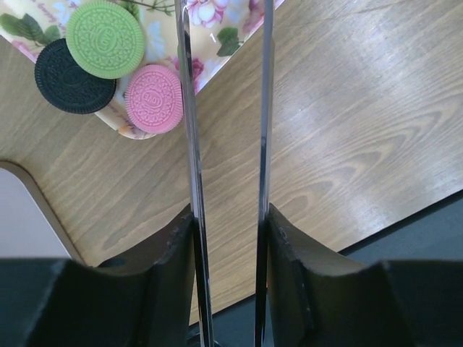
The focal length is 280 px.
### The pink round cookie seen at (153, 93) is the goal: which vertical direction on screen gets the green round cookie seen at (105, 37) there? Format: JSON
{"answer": "down"}

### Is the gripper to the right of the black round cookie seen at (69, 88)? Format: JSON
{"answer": true}

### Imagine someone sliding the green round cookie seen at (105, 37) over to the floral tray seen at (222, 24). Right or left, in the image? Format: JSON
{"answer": "right"}

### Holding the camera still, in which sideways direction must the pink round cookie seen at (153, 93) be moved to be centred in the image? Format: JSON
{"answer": "right"}

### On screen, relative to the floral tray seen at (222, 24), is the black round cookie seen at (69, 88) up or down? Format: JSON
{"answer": "down"}

